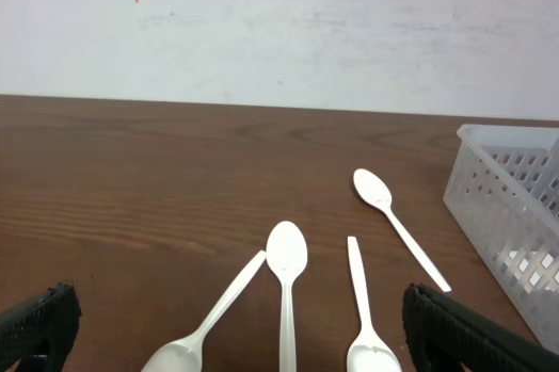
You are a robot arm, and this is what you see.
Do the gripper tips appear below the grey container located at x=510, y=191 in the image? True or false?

True.

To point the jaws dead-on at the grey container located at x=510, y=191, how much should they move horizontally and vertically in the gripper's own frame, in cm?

Right: 22.1cm, down: 5.7cm.

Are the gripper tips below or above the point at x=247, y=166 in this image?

Below.

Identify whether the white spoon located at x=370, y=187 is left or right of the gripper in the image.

Right.

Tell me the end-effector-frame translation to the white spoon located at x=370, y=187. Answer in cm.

Right: 15.3cm, down: 10.9cm, forward: 28.4cm.

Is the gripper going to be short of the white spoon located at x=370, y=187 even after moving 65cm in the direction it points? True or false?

False.

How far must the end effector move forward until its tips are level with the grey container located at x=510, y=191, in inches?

6.9in.

